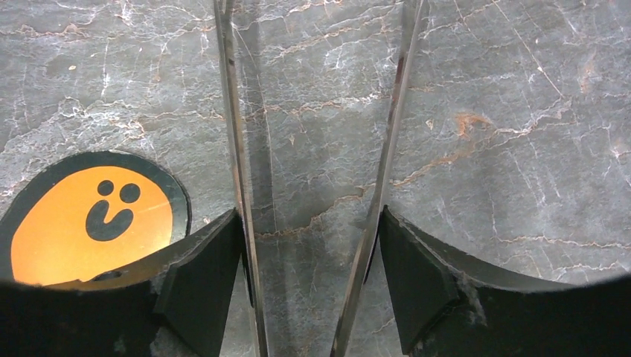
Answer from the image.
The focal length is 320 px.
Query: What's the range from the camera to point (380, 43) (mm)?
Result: 176
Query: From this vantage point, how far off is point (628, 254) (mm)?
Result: 160
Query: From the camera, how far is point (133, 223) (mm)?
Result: 152
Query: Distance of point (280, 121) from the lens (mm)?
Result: 165
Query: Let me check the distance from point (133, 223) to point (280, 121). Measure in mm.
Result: 86
